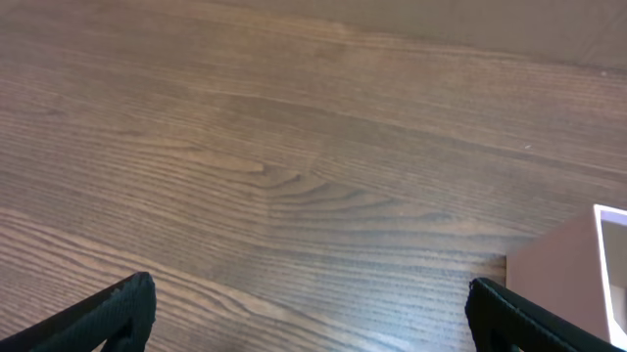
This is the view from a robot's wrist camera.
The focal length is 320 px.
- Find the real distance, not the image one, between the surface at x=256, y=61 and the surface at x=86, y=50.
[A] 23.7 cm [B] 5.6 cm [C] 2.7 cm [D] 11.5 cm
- [A]
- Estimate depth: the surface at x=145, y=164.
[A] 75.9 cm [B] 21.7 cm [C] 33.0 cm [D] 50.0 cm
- [C]
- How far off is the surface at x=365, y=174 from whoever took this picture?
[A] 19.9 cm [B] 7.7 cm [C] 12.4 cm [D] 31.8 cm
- [D]
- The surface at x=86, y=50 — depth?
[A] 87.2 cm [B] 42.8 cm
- [B]
